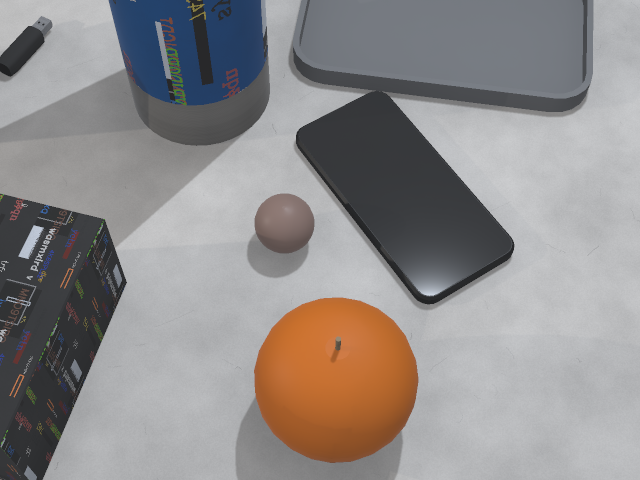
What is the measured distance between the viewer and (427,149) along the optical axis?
588mm

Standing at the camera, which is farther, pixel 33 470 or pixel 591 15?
pixel 591 15

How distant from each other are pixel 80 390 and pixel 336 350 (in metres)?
0.15

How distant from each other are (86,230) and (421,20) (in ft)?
0.94

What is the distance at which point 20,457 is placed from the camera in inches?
17.88

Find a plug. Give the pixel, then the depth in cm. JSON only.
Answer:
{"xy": [24, 46], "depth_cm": 62.2}

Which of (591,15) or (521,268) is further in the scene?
(591,15)

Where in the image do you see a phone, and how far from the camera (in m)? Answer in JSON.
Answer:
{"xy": [404, 197], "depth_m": 0.570}

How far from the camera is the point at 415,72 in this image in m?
0.63

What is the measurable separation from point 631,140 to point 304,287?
0.23m

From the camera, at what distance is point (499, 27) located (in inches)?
25.45

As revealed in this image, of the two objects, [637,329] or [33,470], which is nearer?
[33,470]

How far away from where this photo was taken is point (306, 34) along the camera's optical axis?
642 millimetres

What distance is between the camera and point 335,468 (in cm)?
49.5

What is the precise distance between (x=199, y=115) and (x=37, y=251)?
14.2 centimetres

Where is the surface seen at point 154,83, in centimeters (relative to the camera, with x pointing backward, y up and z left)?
(-55.4, 9.0, 9.5)

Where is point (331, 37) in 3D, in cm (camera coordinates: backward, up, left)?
(-64.1, 13.5, -0.8)

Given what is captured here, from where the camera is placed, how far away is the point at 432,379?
20.50 inches

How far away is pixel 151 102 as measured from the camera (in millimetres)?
574
